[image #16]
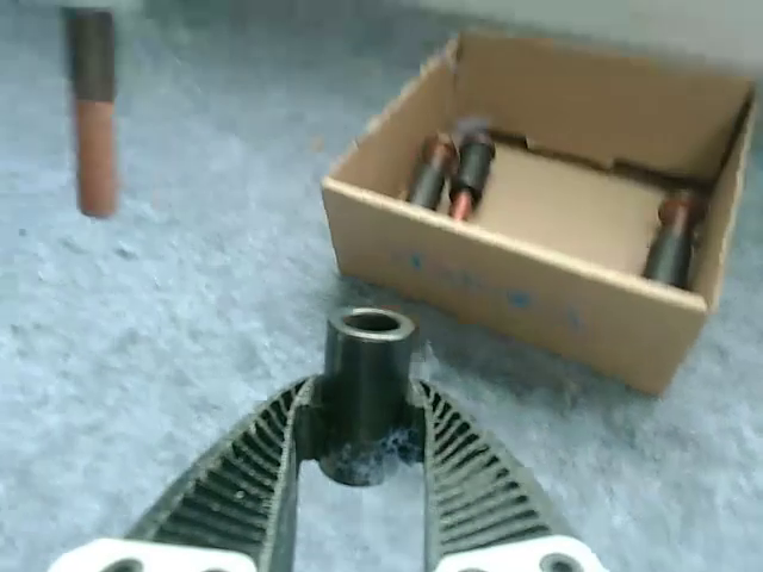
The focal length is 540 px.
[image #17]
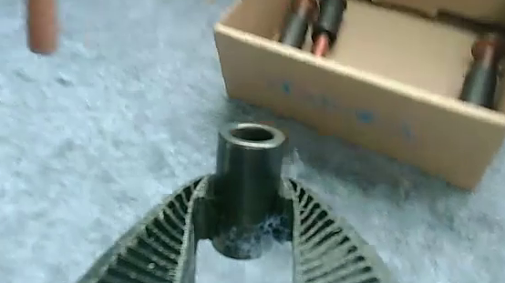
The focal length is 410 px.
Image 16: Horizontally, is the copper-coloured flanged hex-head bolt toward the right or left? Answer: Right.
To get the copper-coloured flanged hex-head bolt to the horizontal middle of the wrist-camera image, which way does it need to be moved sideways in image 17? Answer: Left.
